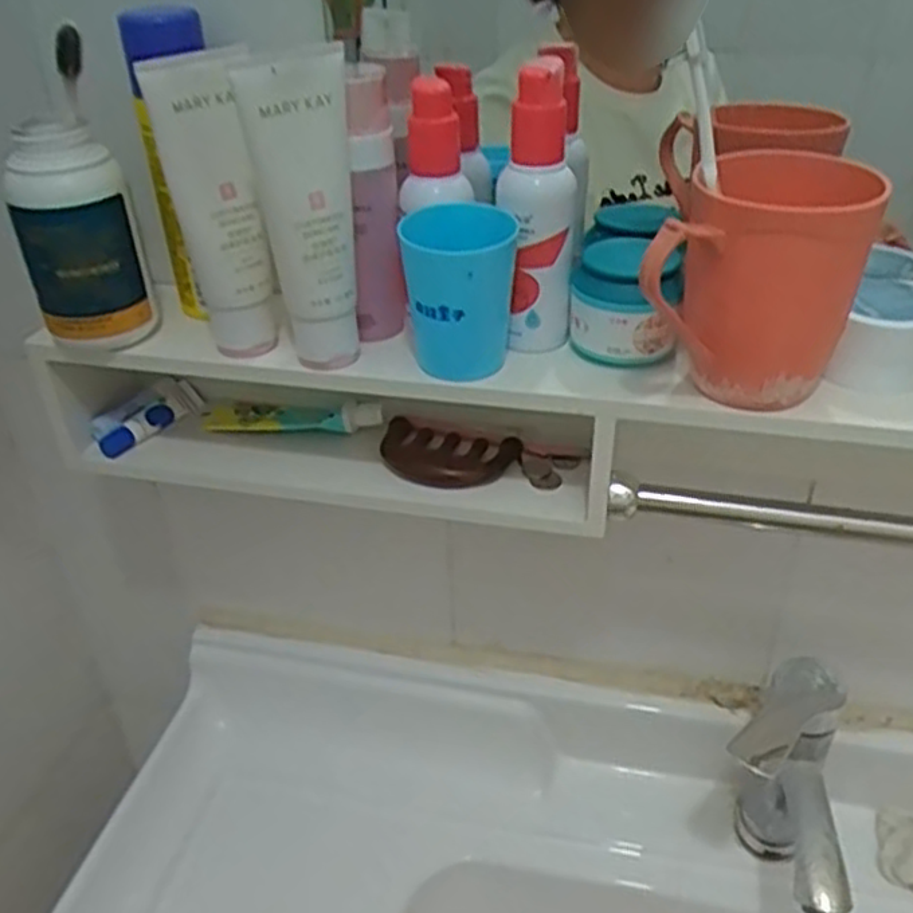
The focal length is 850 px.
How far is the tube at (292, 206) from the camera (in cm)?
45.7
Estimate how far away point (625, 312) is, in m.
0.46
